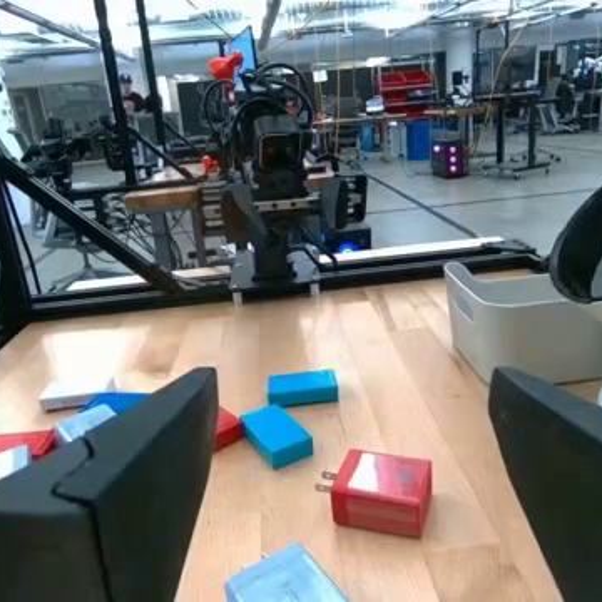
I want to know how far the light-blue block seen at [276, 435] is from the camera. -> 411 millimetres
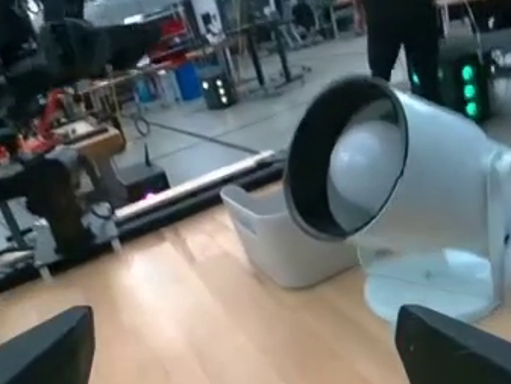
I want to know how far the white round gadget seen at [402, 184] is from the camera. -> 289 millimetres
